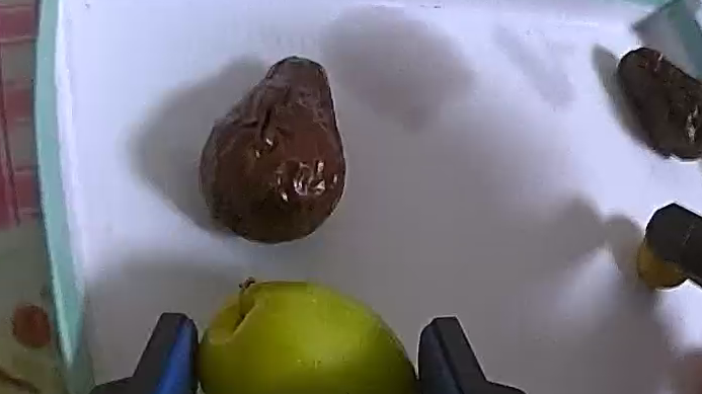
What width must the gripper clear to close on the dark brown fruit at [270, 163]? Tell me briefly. Somewhere near 32mm.
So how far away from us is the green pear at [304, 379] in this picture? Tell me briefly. Estimated at 100mm.
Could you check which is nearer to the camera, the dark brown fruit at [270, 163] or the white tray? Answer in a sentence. The dark brown fruit is nearer the lens.
